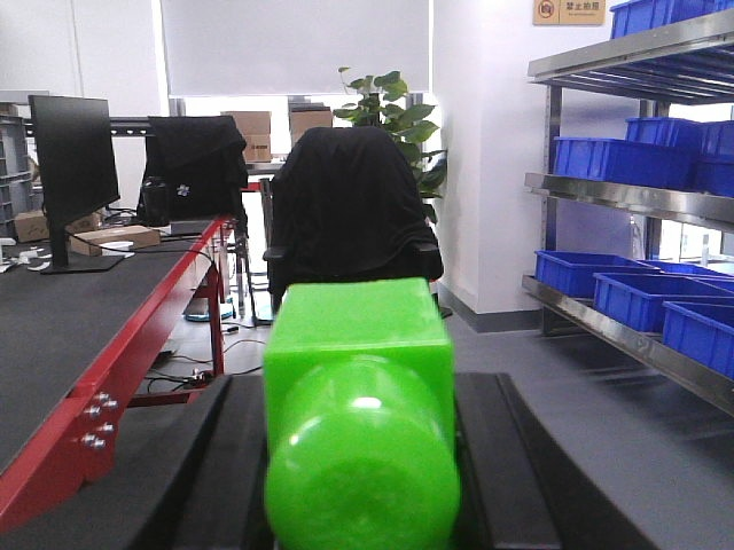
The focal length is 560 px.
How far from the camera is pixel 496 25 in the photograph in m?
2.73

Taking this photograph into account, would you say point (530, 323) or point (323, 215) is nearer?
point (323, 215)

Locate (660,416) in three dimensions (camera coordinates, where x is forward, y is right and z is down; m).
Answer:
(2.182, 1.171, 0.639)

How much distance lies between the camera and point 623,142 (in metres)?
2.19

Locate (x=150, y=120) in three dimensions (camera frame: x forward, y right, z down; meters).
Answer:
(2.275, -0.810, -0.516)

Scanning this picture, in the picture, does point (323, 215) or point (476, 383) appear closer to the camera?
point (476, 383)

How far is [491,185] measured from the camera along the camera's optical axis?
9.432 ft

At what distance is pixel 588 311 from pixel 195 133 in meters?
1.76

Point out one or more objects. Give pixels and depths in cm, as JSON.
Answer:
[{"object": "bright green block", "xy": [358, 460], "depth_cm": 7.7}, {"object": "monitor", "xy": [72, 172], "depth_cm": 143.4}]

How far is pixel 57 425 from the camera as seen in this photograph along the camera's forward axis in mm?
727

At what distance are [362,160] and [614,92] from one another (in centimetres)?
135.5

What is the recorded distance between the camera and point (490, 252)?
2946 millimetres

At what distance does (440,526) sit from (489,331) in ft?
10.09

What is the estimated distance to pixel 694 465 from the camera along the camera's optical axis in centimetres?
187.6

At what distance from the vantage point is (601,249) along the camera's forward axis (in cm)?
303.3

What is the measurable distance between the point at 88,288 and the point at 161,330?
29.5 cm

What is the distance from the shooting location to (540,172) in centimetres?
287.1

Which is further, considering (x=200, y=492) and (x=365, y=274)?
(x=365, y=274)
